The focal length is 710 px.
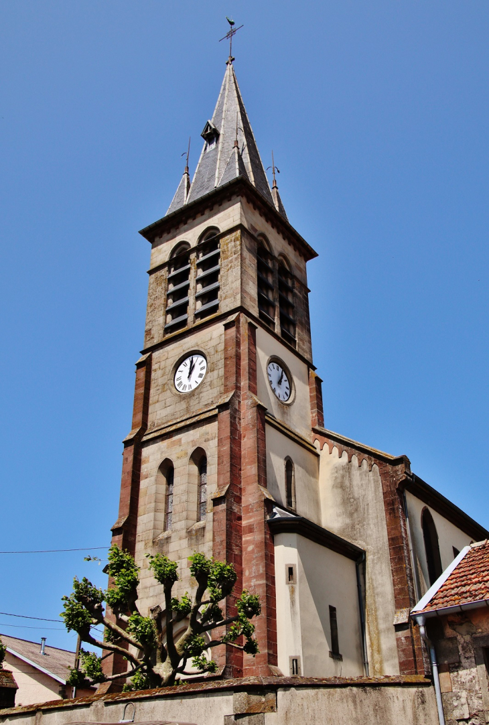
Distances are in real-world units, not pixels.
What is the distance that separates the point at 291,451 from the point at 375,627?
676 centimetres

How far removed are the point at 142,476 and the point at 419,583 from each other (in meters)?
10.4

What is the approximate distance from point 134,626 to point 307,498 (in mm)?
10999

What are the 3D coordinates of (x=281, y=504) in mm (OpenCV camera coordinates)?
(1271, 4865, 24172)

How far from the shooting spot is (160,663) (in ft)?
53.4

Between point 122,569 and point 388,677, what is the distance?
22.0ft

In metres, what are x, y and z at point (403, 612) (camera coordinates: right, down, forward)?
(4.94, 7.75, 21.97)

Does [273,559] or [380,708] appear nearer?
[380,708]

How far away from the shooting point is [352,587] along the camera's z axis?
2330 cm

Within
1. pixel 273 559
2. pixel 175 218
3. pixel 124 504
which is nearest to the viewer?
pixel 273 559

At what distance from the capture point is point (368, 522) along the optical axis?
24469 mm

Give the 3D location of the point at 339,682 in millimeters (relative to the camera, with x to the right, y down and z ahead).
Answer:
(1649, 5526, 12219)

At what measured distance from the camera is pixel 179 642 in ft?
54.5

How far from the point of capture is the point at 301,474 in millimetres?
26141

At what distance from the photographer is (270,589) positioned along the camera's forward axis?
2080 centimetres

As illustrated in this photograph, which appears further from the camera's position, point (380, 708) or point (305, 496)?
point (305, 496)

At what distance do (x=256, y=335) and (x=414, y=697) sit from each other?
1618 centimetres

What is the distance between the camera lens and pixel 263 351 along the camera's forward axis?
1085 inches

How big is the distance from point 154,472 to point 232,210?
12.3m

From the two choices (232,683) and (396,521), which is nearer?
(232,683)

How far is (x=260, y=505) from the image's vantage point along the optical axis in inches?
872

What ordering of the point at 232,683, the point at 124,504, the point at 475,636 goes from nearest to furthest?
1. the point at 232,683
2. the point at 475,636
3. the point at 124,504

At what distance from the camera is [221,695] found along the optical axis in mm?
11203
